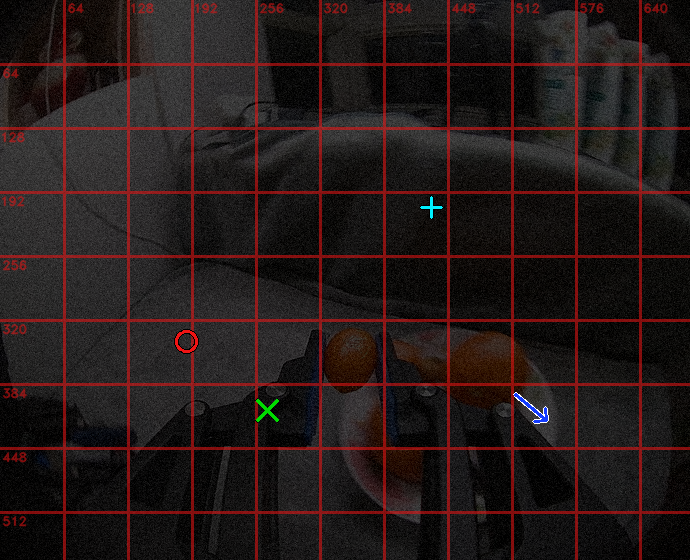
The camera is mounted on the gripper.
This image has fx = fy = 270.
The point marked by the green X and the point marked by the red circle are 31 centimeters apart.
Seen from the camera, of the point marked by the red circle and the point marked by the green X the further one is the point marked by the red circle.
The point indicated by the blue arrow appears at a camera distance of 14 centimeters.
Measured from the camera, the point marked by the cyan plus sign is 21 centimeters away.
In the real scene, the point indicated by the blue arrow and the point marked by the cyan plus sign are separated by 21 centimeters, point to point.
